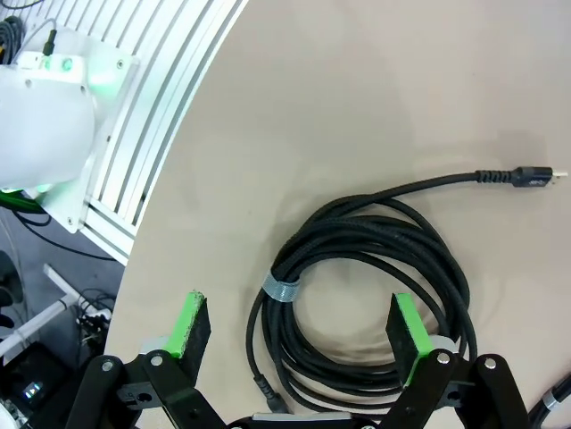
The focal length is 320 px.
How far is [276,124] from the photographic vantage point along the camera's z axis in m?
0.16

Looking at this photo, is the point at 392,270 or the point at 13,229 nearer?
the point at 392,270

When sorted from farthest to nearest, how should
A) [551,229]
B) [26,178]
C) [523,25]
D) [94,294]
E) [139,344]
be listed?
[94,294]
[26,178]
[139,344]
[551,229]
[523,25]

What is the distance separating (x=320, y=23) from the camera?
0.470ft

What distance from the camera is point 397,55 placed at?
0.14m

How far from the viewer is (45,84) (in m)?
0.25

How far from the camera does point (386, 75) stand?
0.14 metres

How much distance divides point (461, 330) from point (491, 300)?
32mm

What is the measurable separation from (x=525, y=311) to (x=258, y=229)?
0.591 ft

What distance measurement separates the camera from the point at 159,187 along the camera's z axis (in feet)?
0.60

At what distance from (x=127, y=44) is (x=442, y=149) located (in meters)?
0.35

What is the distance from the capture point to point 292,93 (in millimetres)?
156

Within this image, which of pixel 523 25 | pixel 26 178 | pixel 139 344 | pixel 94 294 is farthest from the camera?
pixel 94 294

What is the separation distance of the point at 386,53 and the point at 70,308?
6.118 feet

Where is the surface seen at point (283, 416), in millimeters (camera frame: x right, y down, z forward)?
(-1, 51, 73)

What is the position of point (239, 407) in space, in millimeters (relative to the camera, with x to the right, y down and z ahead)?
(-37, 145, 222)

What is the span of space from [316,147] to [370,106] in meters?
0.04

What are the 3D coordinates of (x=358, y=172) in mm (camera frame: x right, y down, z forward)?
(37, -25, 161)

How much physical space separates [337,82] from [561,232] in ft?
0.53

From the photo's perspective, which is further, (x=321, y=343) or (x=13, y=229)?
(x=13, y=229)

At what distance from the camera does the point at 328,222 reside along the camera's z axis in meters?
0.15

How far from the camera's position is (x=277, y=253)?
180mm

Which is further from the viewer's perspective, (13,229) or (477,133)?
(13,229)
